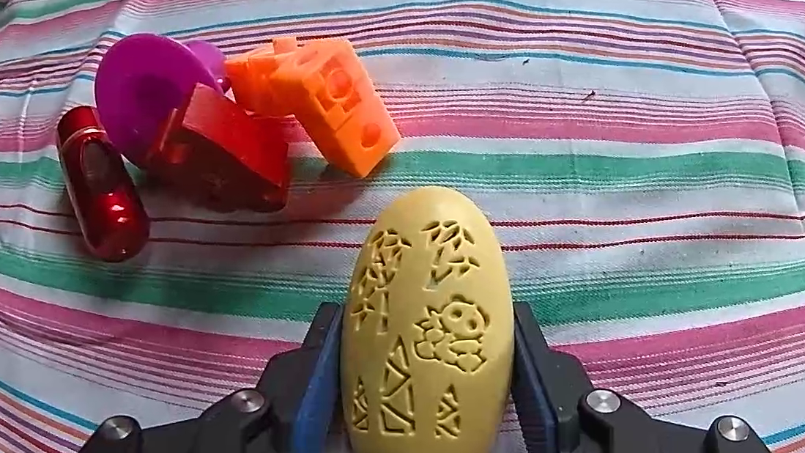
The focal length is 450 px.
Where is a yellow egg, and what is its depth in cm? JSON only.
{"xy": [426, 355], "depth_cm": 9.3}
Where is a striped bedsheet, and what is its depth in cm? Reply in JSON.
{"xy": [590, 27], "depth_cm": 17.3}
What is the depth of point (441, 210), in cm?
11.1
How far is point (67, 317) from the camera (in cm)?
12.2
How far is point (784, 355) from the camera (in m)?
0.10
